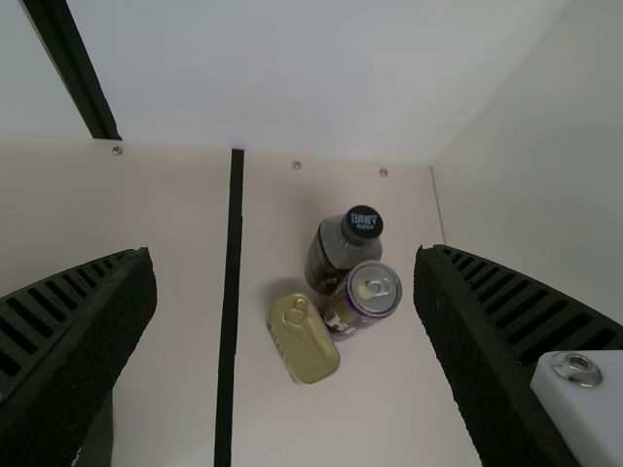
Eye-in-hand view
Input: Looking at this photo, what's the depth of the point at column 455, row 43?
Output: around 42.0 cm
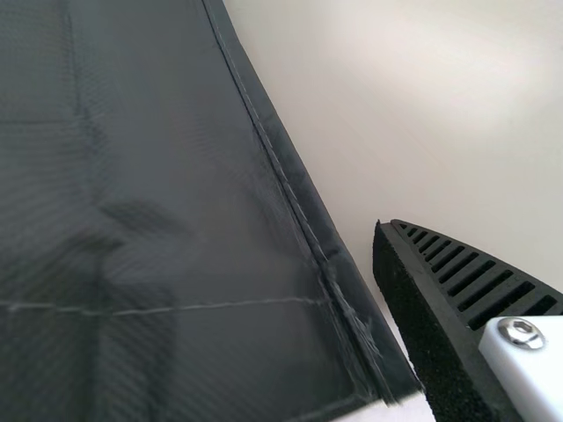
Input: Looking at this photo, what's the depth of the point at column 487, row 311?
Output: around 7.1 cm
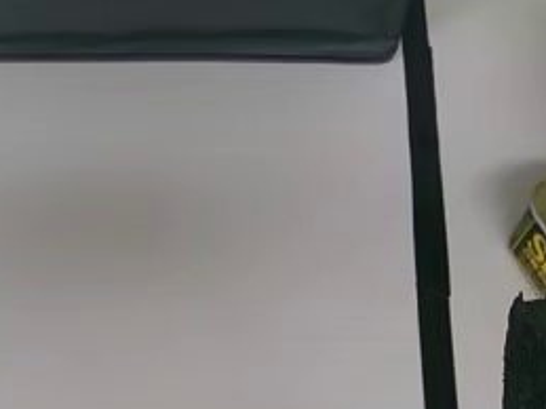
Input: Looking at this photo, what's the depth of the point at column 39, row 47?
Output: around 52.6 cm
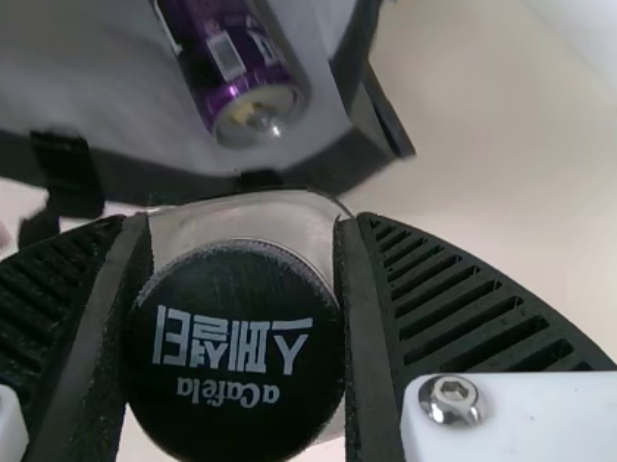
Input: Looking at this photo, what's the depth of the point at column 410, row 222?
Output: around 37.1 cm
